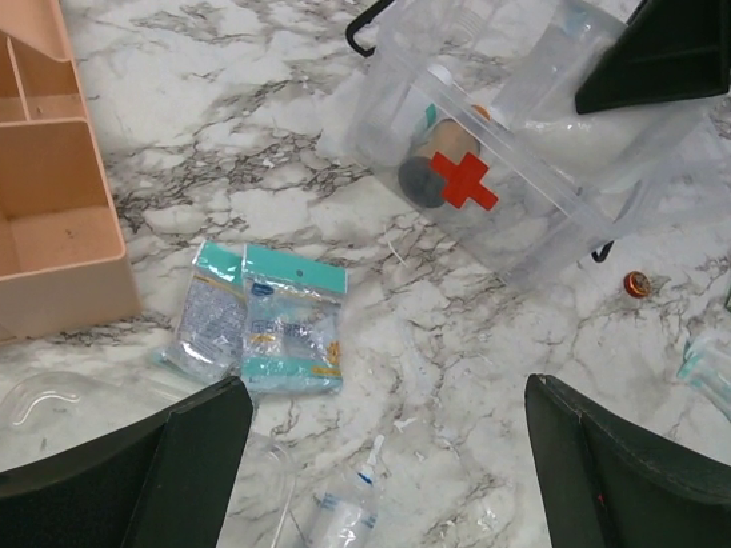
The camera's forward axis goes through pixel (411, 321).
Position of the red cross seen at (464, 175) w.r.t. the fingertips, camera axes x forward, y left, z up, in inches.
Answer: (8.6, -1.7, 4.8)
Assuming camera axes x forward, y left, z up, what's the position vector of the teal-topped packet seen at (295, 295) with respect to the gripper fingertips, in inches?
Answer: (8.2, 2.8, 1.4)
